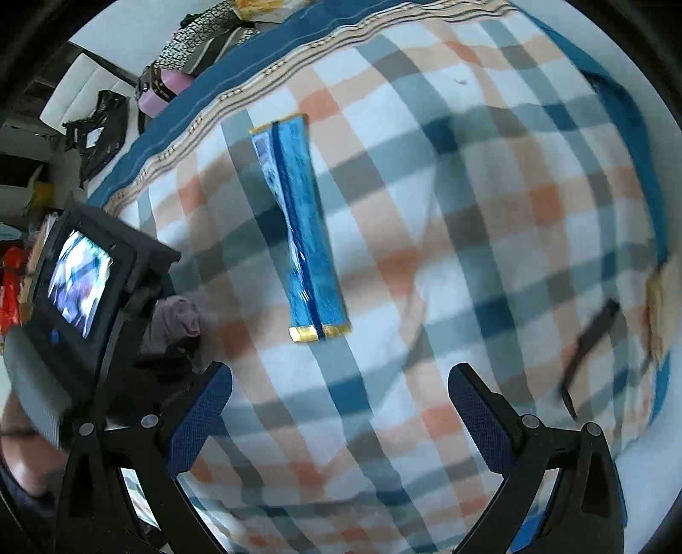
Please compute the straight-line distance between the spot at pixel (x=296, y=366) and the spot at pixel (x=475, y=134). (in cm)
22.2 cm.

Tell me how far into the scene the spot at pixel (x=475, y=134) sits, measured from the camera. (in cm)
14.4 cm.

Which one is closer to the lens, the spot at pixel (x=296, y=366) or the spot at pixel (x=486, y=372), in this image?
The spot at pixel (x=486, y=372).

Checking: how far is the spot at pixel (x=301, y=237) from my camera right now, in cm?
18.8 cm.

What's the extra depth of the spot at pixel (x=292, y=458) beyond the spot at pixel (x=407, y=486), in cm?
3.0 cm.

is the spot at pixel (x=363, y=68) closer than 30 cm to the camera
Yes.

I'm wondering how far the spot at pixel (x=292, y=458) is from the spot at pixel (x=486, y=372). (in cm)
18.6 cm.

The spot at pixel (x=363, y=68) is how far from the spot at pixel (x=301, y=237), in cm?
15.1 cm.

